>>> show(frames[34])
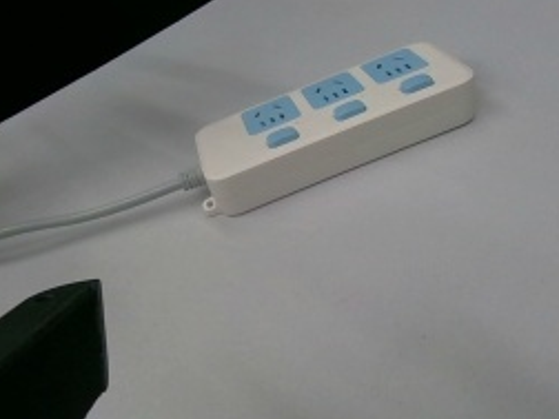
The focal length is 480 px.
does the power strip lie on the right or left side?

Right.

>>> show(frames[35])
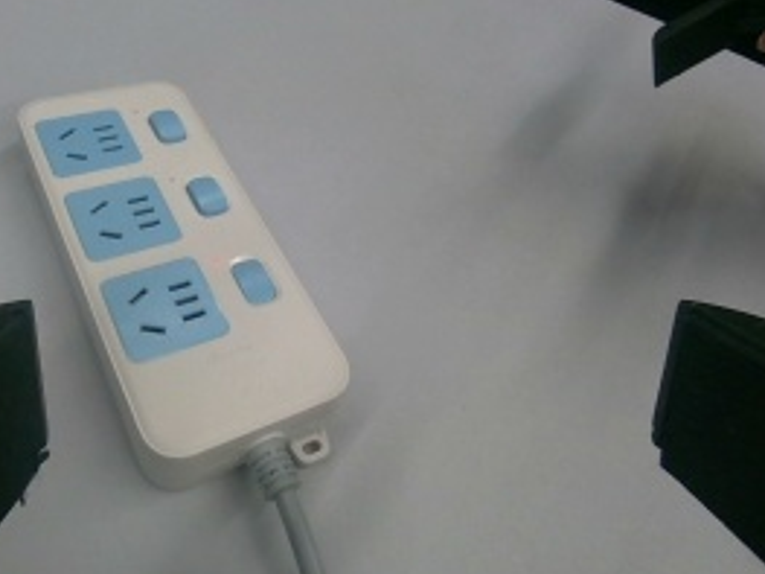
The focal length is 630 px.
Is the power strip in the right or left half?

Left.

